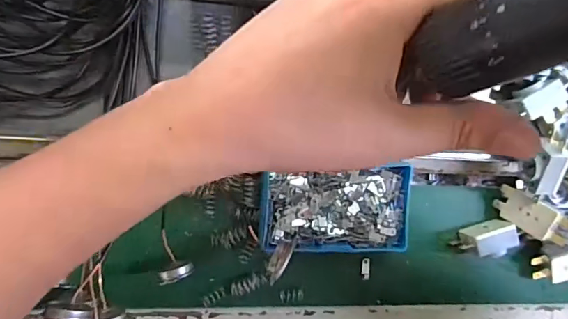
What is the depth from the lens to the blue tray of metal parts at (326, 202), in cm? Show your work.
Edges: (259, 211), (408, 207)
Real size across the view ≈ 11.7 cm
Size in the image = √((408 - 259)² + (211 - 207)²) = 149 px
Focal length ≈ 460 px
Depth = focal length · real size / size in the image = 460 · 11.7 / 149 = 36.1 cm
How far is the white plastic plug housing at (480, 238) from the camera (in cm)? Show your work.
Edges: (448, 243), (517, 229)
Real size across the view ≈ 5.8 cm
Size in the image = √((517 - 448)² + (243 - 229)²) = 70 px
Depth = focal length · real size / size in the image = 460 · 5.8 / 70 = 38.1 cm
